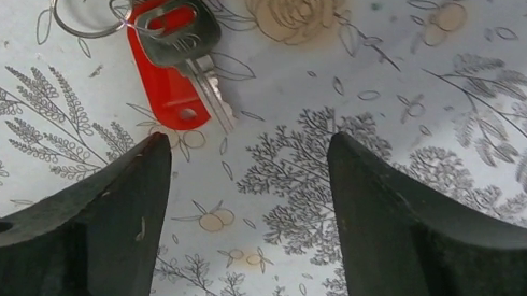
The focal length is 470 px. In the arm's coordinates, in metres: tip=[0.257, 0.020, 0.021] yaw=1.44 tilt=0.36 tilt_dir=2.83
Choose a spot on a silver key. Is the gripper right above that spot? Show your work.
Silver key: at (177, 48)
Where the gripper would land: (245, 109)
Error right in the picture ~ -0.021 m
Error up in the picture ~ 0.027 m
Picture right, in the arm's axes = (cos(yaw), sin(yaw)) = (cos(1.44), sin(1.44)) = (0.130, 0.991)
Picture up, in the arm's axes = (-sin(yaw), cos(yaw)) = (-0.991, 0.130)
Move = error right * picture right + error up * picture up = -0.021 * (0.130, 0.991) + 0.027 * (-0.991, 0.130) = (-0.029, -0.017) m
Target = tip + move = (0.257, 0.020) + (-0.029, -0.017) = (0.228, 0.003) m
Distance to move = sqrt((-0.029)**2 + (-0.017)**2) = 0.034 m
Lined up (within 0.02 m)? 0.034 >= 0.02, so no
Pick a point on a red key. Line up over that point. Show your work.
Red key: at (177, 108)
Where the gripper would land: (245, 109)
Error right in the picture ~ -0.023 m
Error up in the picture ~ 0.004 m
Picture right, in the arm's axes = (cos(yaw), sin(yaw)) = (cos(1.44), sin(1.44)) = (0.130, 0.991)
Picture up, in the arm's axes = (-sin(yaw), cos(yaw)) = (-0.991, 0.130)
Move = error right * picture right + error up * picture up = -0.023 * (0.130, 0.991) + 0.004 * (-0.991, 0.130) = (-0.007, -0.022) m
Target = tip + move = (0.257, 0.020) + (-0.007, -0.022) = (0.250, -0.002) m
Distance to move = sqrt((-0.007)**2 + (-0.022)**2) = 0.023 m
Lined up already (within 0.02 m)? 0.023 >= 0.02, so no
